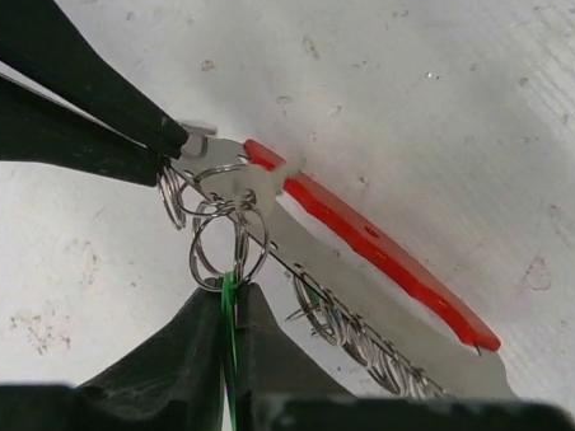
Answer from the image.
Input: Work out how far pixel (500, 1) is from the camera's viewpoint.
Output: Pixel (500, 1) sits about 201 millimeters away.
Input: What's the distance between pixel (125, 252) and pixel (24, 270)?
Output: Approximately 61 millimeters.
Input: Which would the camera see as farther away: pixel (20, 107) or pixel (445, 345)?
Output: It would be pixel (445, 345).
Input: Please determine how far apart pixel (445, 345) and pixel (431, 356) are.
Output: Best guess: 13 millimeters.
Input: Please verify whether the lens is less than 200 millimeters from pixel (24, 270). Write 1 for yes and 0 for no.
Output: 0
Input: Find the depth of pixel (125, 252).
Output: Close to 254 millimeters.
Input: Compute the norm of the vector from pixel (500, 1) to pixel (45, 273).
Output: Looks like 233 millimeters.
